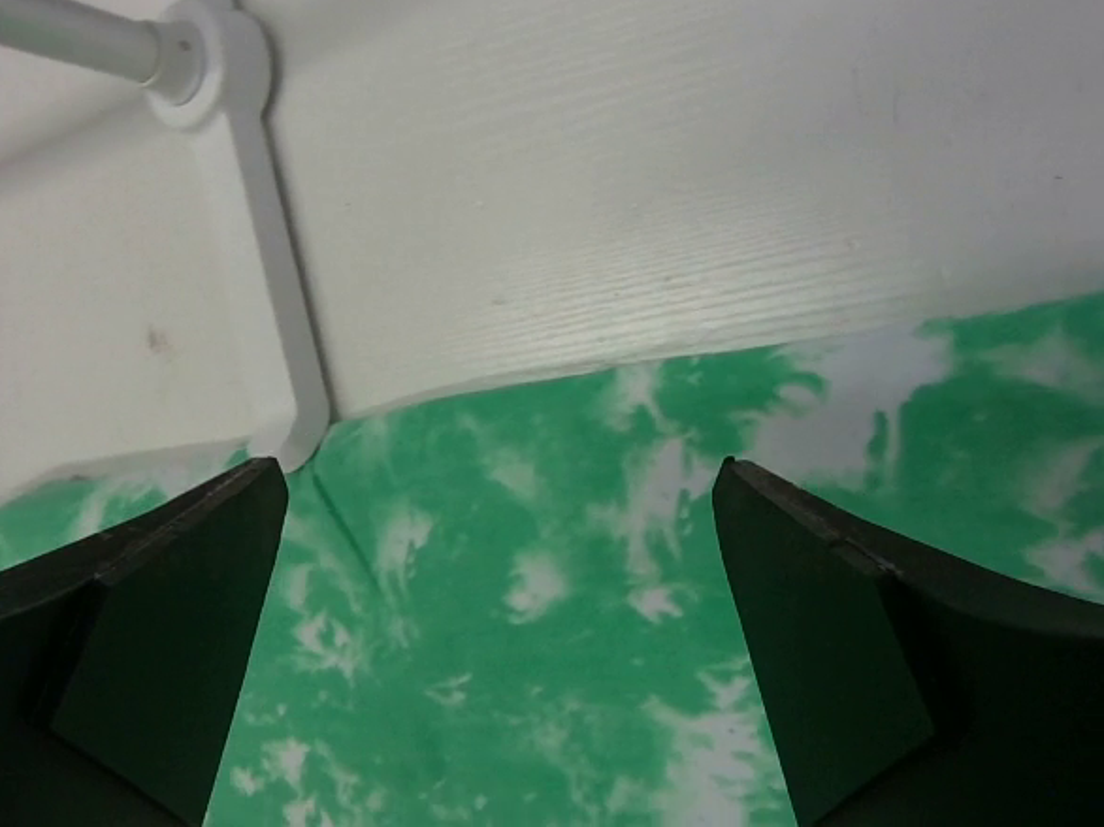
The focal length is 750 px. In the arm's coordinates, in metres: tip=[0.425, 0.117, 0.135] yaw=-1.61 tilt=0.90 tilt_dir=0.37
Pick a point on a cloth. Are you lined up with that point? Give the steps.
Cloth: at (560, 639)
Spot straight below the gripper: (660, 412)
Offset right in the picture ≈ -0.039 m
Offset up in the picture ≈ -0.089 m
Picture right, in the arm's axes = (cos(yaw), sin(yaw)) = (cos(-1.61), sin(-1.61)) = (-0.039, -0.999)
Picture up, in the arm's axes = (-sin(yaw), cos(yaw)) = (0.999, -0.039)
Move = offset right × picture right + offset up × picture up = -0.039 × (-0.039, -0.999) + (-0.089) × (0.999, -0.039) = (-0.087, 0.042) m
New position = tip + move = (0.425, 0.117) + (-0.087, 0.042) = (0.338, 0.159) m
Distance to move = √((-0.087)² + 0.042²) = 0.097 m
Lined up (within 0.02 m)? 0.097 ≥ 0.02, so no
